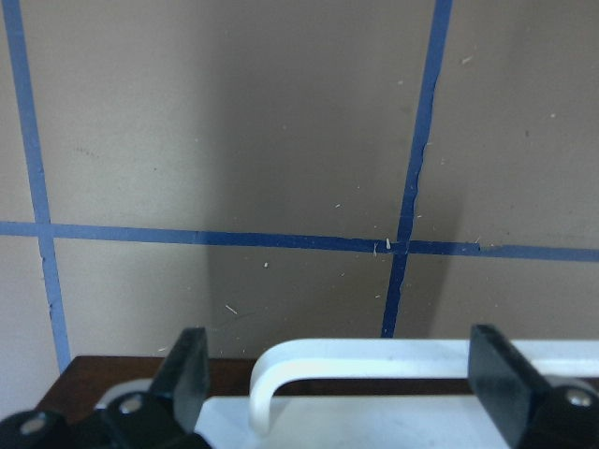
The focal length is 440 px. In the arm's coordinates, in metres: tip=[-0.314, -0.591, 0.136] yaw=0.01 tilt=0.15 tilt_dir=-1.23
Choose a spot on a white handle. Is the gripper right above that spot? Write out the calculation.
White handle: pixel (298, 359)
Spot straight below the gripper: (338, 329)
Gap right in the picture ≈ -0.015 m
Gap up in the picture ≈ -0.005 m
Picture right, in the arm's axes = (cos(yaw), sin(yaw)) = (cos(0.01), sin(0.01)) = (1.000, 0.010)
Picture up, in the arm's axes = (-sin(yaw), cos(yaw)) = (-0.010, 1.000)
Move = gap right × picture right + gap up × picture up = -0.015 × (1.000, 0.010) + (-0.005) × (-0.010, 1.000) = (-0.015, -0.005) m
Target = tip + move = (-0.314, -0.591) + (-0.015, -0.005) = (-0.329, -0.596) m
Length of the move = √((-0.015)² + (-0.005)²) = 0.016 m
Lined up (within 0.02 m)? 0.016 < 0.02, so yes
